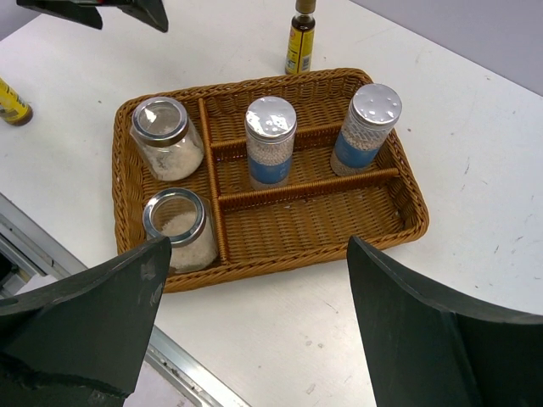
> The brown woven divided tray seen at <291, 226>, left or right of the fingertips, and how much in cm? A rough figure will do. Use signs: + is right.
3
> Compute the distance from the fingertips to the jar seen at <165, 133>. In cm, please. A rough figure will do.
31
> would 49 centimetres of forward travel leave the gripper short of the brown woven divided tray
No.
